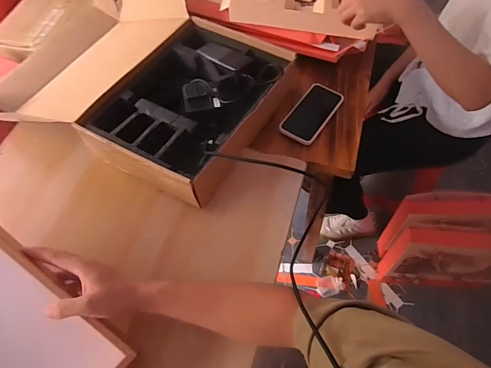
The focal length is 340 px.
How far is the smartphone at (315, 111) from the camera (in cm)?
72.3
